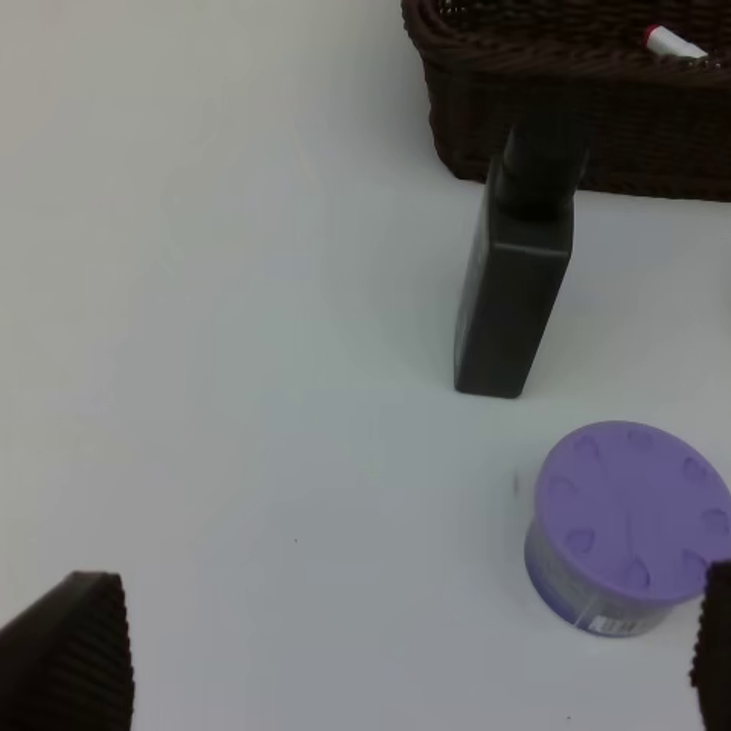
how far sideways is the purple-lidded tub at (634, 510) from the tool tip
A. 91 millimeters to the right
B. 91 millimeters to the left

A. 91 millimeters to the right

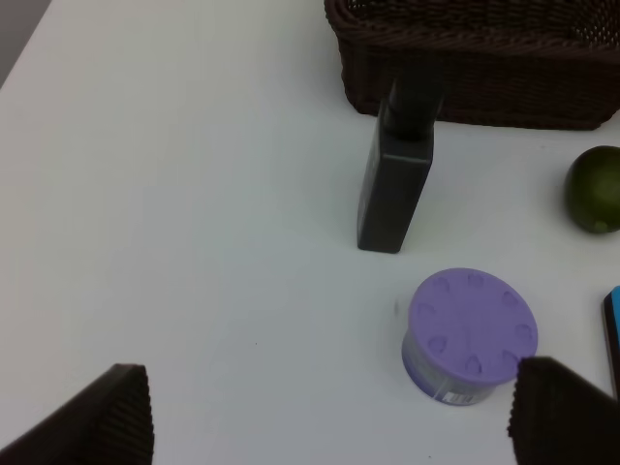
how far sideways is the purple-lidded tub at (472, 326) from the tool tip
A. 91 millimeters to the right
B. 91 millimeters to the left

A. 91 millimeters to the right

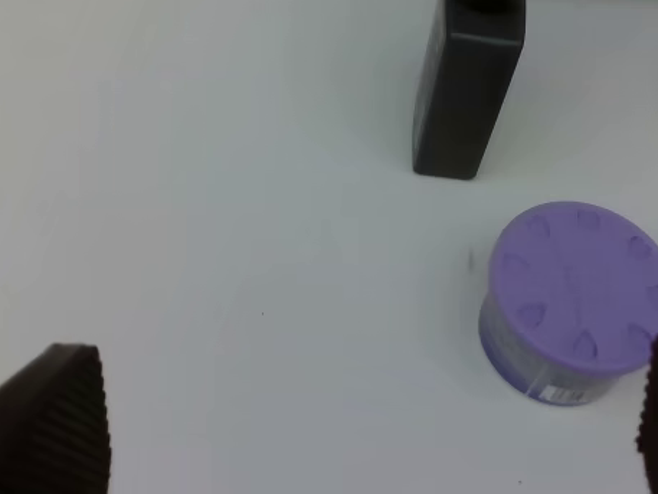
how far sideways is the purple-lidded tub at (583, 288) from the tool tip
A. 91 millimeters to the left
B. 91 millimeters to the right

B. 91 millimeters to the right

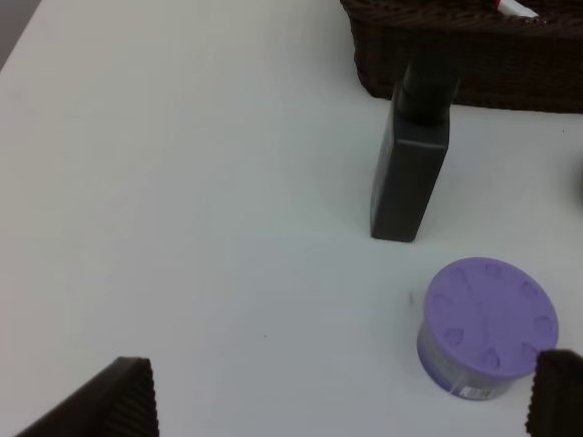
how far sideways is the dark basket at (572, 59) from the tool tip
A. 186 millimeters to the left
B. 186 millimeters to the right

B. 186 millimeters to the right

